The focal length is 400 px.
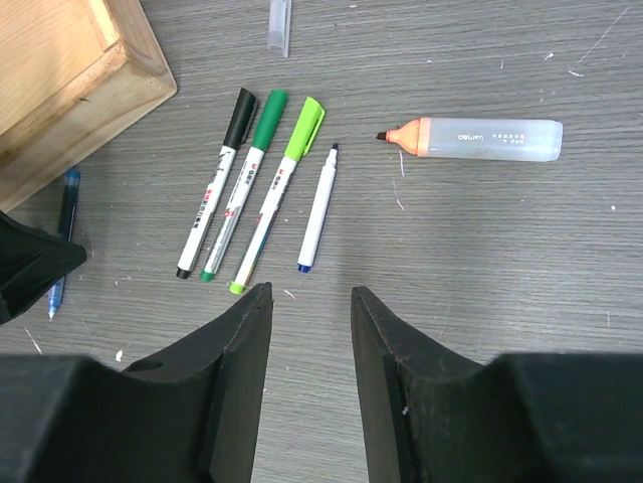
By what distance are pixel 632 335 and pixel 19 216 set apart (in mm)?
454

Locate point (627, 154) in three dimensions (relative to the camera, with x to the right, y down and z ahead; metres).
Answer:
(0.176, -0.052, 0.221)

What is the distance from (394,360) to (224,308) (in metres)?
0.23

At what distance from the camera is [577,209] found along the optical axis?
8.96 inches

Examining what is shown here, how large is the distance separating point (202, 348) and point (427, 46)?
0.24 metres

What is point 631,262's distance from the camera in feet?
0.72

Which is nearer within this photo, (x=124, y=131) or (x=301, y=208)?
(x=301, y=208)

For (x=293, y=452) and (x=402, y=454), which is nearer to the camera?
(x=402, y=454)

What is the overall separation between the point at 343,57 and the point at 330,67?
1.1cm

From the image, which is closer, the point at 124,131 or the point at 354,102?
the point at 354,102

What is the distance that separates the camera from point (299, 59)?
27.0 cm

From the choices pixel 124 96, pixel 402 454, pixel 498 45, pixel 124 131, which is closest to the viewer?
pixel 402 454

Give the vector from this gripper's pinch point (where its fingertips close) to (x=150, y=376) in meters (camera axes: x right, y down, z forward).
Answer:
(-0.026, 0.004, -0.083)

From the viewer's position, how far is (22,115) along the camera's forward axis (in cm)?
32.7

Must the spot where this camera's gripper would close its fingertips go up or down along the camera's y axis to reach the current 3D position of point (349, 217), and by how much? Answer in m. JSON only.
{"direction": "up", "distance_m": 0.036}

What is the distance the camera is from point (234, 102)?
283 mm

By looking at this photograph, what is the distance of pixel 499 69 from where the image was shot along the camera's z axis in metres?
0.24

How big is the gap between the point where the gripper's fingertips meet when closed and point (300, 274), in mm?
121

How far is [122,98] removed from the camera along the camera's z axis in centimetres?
27.1

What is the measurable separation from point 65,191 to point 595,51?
37.9 centimetres

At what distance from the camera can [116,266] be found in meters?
0.31

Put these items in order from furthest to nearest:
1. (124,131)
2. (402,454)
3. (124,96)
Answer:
(124,131)
(124,96)
(402,454)

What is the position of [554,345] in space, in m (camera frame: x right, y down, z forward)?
(0.140, 0.059, 0.231)

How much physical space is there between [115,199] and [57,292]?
0.09 meters

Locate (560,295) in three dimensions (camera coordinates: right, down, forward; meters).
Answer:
(0.143, 0.029, 0.230)

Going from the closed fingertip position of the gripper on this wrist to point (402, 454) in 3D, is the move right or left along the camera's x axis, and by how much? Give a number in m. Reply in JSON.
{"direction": "right", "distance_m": 0.017}

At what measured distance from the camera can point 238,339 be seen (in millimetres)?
90
